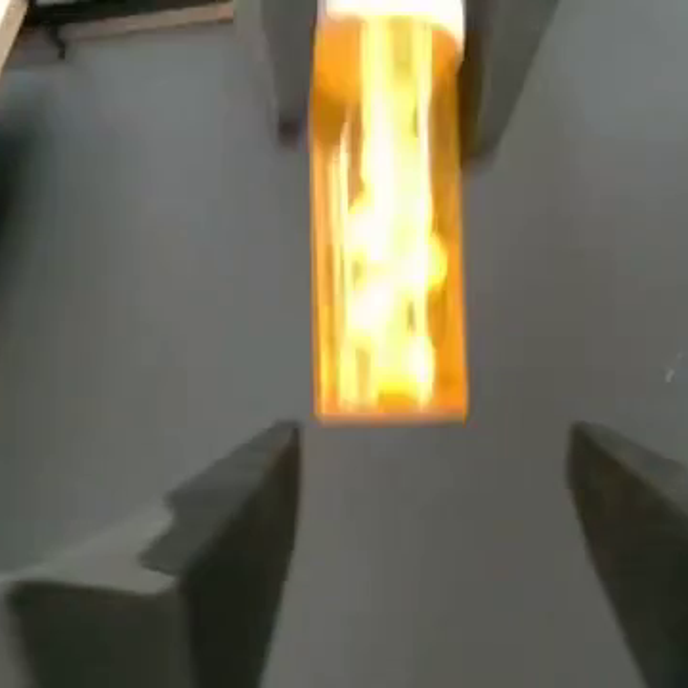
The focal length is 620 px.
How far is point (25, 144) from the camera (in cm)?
33.3
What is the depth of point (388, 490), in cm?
21.8
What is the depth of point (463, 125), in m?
0.09
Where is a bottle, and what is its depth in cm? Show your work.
Position in the image: (390, 41)
Endpoints: (313, 211), (460, 209)
Span in pixels = √((460 - 313)² + (211 - 209)²) = 147 px
Physical span ≈ 2.1 cm
Depth = focal length · physical span / span in pixels = 620 · 2.1 / 147 = 8.9 cm
